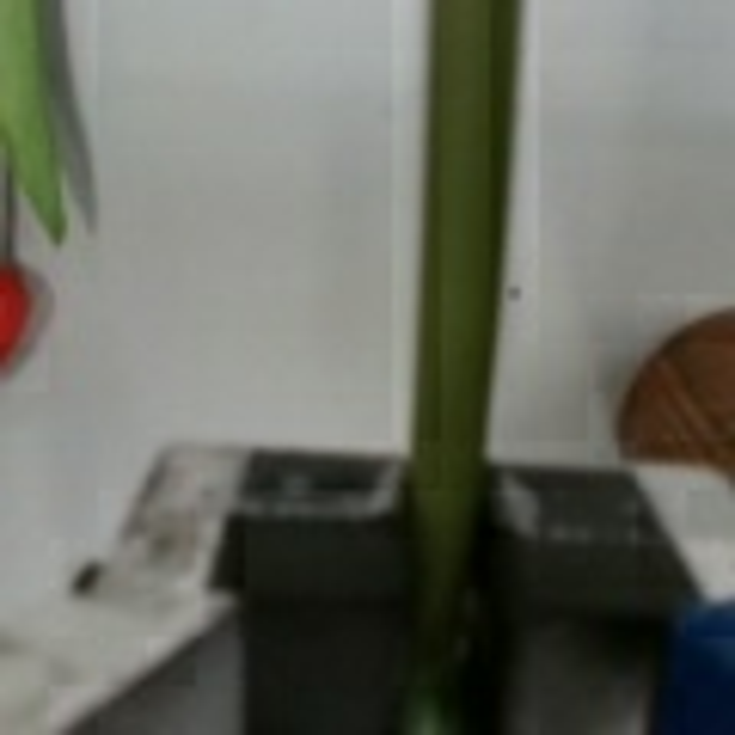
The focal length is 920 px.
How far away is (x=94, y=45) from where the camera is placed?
0.283 m

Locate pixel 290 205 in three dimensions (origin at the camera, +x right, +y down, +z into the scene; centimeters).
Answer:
(-3.4, -6.2, 29.9)

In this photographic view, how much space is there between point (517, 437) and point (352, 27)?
14.7 cm

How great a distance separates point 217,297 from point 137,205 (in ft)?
0.125

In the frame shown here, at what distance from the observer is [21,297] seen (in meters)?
0.297

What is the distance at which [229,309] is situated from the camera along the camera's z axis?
0.312 meters

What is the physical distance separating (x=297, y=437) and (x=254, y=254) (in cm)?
6.8

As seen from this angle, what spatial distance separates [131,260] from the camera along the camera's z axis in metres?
0.306

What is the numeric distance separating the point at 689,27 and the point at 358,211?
11.4 cm

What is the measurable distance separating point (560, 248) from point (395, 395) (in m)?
0.076

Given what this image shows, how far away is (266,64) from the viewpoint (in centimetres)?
28.4

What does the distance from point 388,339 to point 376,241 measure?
3.4 centimetres

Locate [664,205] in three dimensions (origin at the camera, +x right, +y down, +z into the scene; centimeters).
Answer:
(8.6, -6.2, 30.1)

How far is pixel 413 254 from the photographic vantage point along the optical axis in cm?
30.6

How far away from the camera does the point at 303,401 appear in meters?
0.326

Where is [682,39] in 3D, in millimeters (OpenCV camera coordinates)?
(86, -108, 284)

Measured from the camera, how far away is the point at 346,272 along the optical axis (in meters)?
0.308

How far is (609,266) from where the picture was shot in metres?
0.309
